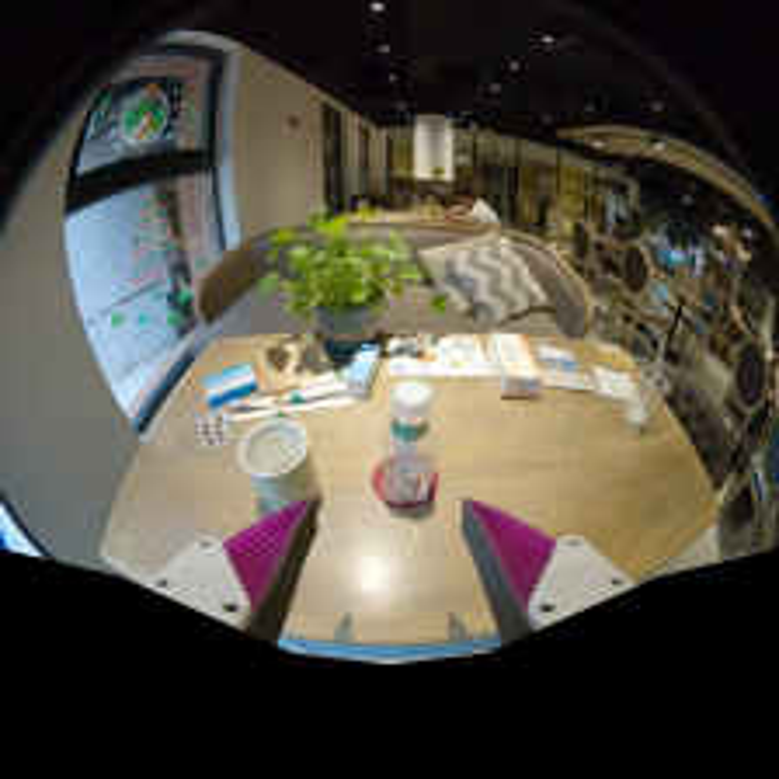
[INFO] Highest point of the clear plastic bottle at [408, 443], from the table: 17 centimeters
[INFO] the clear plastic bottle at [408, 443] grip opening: 5 centimeters
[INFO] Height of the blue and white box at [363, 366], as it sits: 4 centimeters
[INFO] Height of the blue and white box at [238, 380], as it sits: 3 centimeters
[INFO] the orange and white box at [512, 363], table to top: 5 centimeters
